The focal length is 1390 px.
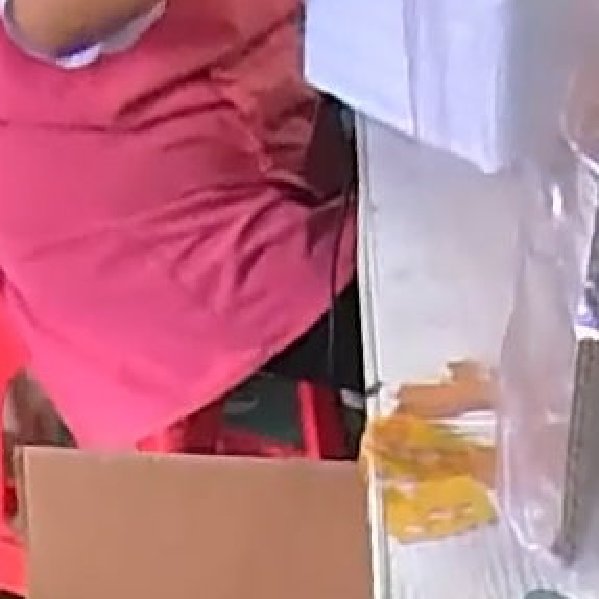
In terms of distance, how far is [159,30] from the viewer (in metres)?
1.200

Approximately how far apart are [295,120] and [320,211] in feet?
0.290

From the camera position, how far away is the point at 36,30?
3.917ft

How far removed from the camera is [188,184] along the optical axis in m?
1.322

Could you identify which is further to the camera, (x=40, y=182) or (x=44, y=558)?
(x=40, y=182)

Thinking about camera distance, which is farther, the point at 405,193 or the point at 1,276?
the point at 1,276

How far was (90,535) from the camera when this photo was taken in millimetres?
826

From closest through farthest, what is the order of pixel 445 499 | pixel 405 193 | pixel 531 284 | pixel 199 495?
pixel 531 284 < pixel 445 499 < pixel 199 495 < pixel 405 193

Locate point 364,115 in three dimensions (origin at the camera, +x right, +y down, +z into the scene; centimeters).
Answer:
(4.9, -13.8, 106.7)

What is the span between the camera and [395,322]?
0.732 metres

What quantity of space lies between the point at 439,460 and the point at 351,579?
0.853 feet

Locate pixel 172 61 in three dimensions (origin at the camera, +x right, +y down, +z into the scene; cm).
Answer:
(-10.9, -20.3, 123.1)

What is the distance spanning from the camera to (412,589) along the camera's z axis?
0.491 m

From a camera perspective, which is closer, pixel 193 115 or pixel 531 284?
pixel 531 284

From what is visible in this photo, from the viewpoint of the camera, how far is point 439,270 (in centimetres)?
72.3

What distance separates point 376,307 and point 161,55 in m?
0.535

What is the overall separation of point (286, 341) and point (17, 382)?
13.98 inches

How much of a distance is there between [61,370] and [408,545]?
971mm

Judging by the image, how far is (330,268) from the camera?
128.2cm

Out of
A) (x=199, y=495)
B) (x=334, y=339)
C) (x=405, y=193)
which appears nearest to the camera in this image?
(x=199, y=495)

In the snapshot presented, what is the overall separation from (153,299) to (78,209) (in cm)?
12.1

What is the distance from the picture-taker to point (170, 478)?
80.2 centimetres

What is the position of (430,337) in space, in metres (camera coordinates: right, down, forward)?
(0.066, 0.019, 0.699)
